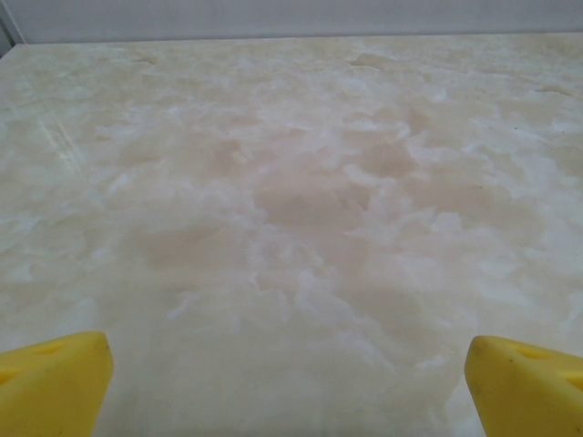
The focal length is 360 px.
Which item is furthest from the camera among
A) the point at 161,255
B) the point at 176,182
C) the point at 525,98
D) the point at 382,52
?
the point at 382,52

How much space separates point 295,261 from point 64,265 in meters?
0.126

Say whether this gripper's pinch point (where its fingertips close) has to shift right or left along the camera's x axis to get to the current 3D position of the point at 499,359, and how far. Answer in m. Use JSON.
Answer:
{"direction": "right", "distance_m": 0.048}

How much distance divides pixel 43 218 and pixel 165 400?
0.141 metres

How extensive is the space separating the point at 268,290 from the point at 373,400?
0.069m

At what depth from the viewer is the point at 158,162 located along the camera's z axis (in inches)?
9.77

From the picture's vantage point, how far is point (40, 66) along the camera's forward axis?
34.2 cm

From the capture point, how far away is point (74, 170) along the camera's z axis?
243 mm

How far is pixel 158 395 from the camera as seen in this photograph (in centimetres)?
15.1

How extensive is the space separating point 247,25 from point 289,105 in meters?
0.158

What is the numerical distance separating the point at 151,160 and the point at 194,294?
0.114 meters

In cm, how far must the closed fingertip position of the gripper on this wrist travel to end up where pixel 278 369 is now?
7.1

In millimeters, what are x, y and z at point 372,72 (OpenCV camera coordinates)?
(79, -137, 327)

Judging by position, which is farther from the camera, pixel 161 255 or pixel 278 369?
pixel 161 255

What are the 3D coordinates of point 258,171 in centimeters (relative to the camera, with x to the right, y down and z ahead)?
(-1.8, -3.3, 24.0)

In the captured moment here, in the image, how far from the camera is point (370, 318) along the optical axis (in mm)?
172

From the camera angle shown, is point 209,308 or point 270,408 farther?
point 209,308

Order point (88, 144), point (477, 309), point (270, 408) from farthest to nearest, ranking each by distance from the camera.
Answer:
point (88, 144) → point (477, 309) → point (270, 408)

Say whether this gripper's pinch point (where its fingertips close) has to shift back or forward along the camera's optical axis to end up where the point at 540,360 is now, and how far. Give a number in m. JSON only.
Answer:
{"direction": "back", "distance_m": 0.019}

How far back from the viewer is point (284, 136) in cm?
26.5

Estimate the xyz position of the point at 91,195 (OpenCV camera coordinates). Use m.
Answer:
(-0.124, -0.017, 0.228)

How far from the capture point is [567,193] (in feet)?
0.735

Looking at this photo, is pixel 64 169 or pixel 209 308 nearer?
pixel 209 308

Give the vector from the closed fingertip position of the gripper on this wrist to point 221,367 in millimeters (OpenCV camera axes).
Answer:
(-29, 30, 64)

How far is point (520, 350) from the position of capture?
0.081 meters

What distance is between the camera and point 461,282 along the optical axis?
184mm

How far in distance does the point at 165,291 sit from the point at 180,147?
118mm
